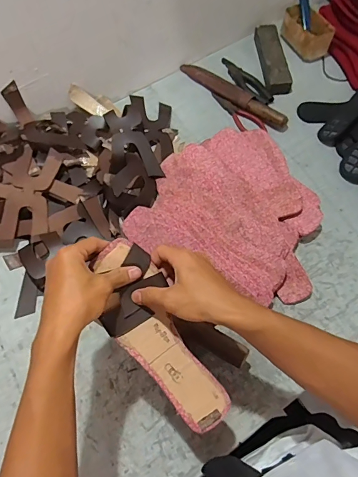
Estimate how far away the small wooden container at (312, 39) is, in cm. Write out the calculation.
Edge pixels: (281, 25), (331, 42)
True size: about 12.5 cm
Size in the image = sqrt((331 - 281)^2 + (42 - 25)^2) = 53 px
Focal length: about 380 px
Depth = focal length * true size / size in the image = 380 * 12.5 / 53 = 89.6 cm
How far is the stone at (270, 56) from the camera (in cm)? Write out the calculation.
Edge pixels: (264, 24), (282, 94)
True size: about 16.6 cm
Size in the image = sqrt((282 - 264)^2 + (94 - 24)^2) = 72 px
Depth = focal length * true size / size in the image = 380 * 16.6 / 72 = 87.6 cm
